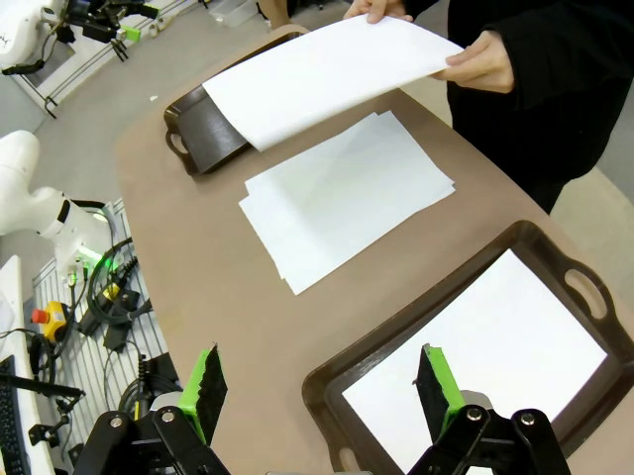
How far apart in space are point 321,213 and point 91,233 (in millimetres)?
609

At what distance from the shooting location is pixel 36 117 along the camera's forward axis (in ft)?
10.323

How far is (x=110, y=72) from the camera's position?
3146 millimetres

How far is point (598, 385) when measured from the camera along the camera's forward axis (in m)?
0.339

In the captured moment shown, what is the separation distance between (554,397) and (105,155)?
117.07 inches

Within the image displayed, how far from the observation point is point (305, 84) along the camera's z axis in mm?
388

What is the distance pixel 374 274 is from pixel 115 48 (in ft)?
13.831

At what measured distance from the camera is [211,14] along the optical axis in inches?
110.75

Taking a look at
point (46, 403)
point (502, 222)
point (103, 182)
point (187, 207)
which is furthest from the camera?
point (103, 182)

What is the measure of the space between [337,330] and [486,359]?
0.202 meters

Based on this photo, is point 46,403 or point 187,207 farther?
point 46,403

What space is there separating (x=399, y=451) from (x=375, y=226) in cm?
31.6

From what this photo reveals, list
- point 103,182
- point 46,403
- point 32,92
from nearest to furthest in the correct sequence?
1. point 46,403
2. point 103,182
3. point 32,92

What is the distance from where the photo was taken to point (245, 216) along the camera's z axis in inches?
23.36

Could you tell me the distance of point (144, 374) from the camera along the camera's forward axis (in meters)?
0.634

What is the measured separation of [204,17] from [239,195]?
351.4cm

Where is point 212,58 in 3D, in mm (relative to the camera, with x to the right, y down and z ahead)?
(-877, -1551, 2572)

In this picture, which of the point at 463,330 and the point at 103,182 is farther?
the point at 103,182

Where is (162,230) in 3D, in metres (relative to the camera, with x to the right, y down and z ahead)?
(-0.295, -0.033, 0.632)

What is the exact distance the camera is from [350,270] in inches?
19.87

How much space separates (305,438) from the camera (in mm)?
419

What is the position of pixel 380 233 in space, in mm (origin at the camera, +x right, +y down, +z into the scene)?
(90, -21, 518)

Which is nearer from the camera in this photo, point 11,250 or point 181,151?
point 181,151
